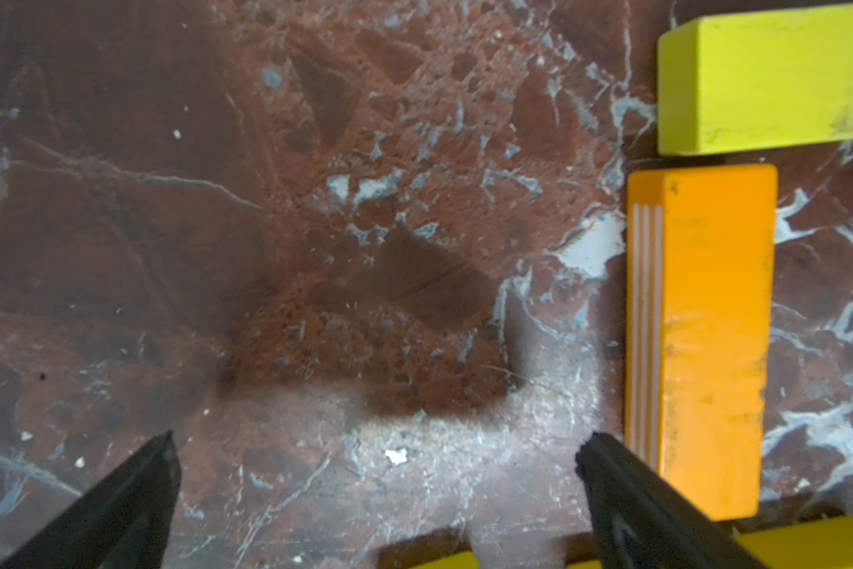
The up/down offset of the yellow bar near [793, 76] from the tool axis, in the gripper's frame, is 7.5 centimeters up.
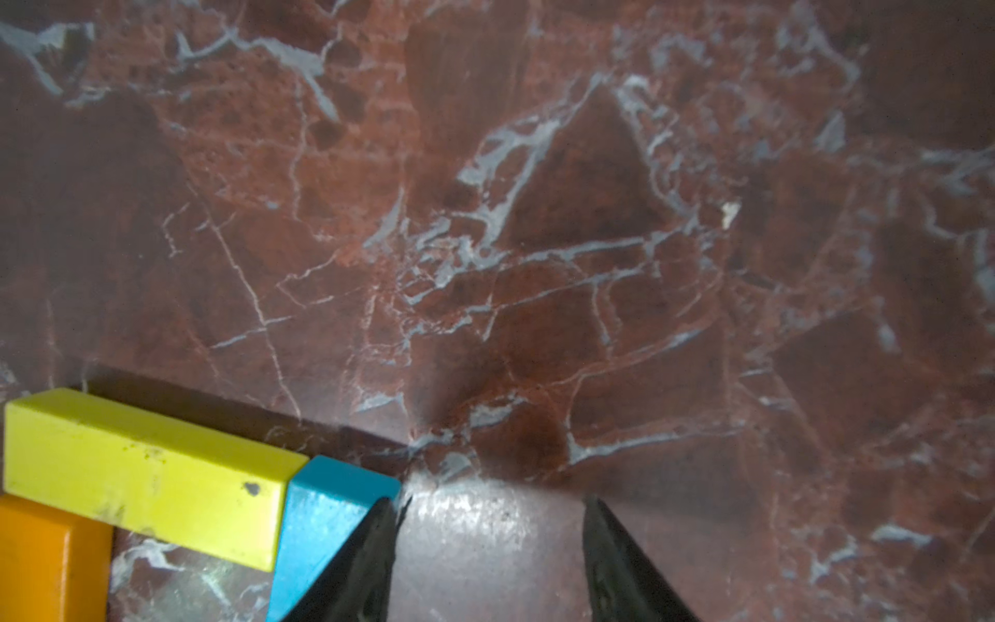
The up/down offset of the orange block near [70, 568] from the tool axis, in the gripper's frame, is 3.1 centimeters down.
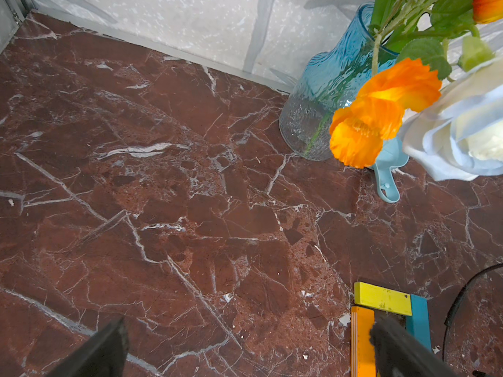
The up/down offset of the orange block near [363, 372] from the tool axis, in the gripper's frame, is 25.1 centimeters down.
